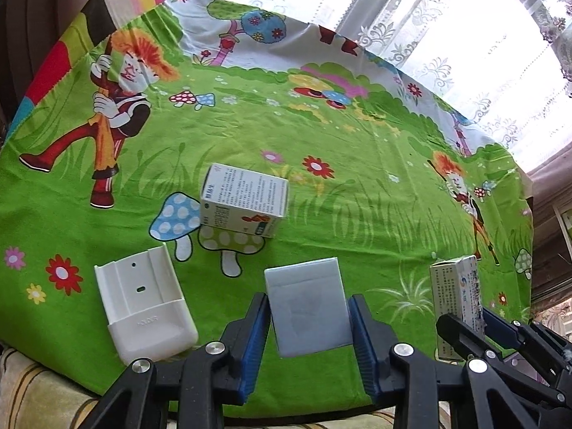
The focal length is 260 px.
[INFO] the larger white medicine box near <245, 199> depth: 19.4 centimetres
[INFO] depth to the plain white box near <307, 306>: 10.7 centimetres
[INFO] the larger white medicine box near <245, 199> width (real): 6.8 centimetres
